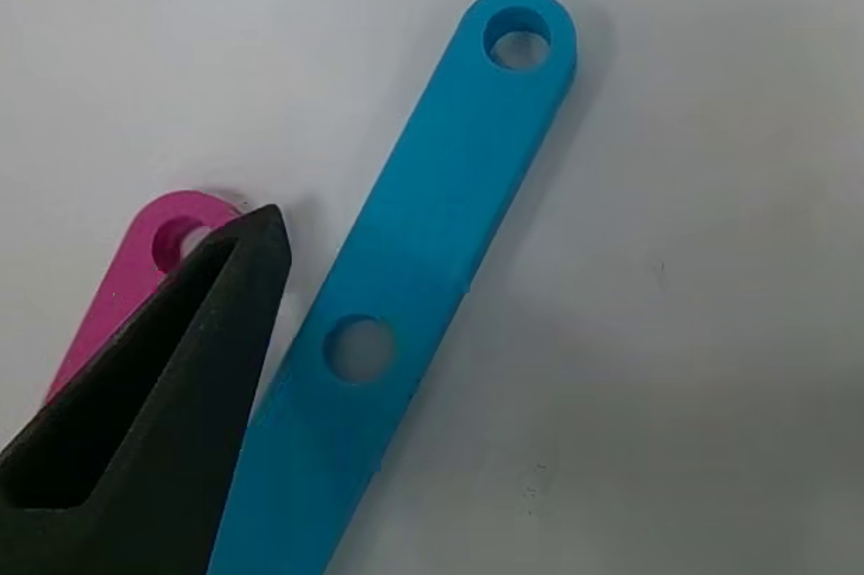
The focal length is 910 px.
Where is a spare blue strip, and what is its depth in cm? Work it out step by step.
Position in the image: (419, 274)
Edges: (299, 331), (415, 392)
Size in the image = √((415 - 299)² + (392 - 331)²) = 131 px
True size ≈ 1.9 cm
Depth = focal length · true size / size in the image = 910 · 1.9 / 131 = 13.2 cm
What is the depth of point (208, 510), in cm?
10.0
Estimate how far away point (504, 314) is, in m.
0.137
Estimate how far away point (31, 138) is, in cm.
14.5
